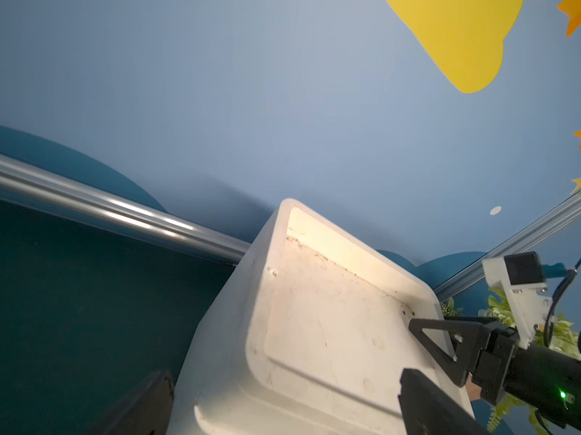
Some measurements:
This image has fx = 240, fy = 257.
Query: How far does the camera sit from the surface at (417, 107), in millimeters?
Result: 394
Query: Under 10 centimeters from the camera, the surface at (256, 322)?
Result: No
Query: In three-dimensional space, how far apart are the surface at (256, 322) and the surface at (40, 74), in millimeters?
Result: 386
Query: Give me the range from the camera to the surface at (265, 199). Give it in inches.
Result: 18.6
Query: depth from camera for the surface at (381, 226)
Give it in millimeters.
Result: 560
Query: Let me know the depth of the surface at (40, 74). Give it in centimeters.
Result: 30.1
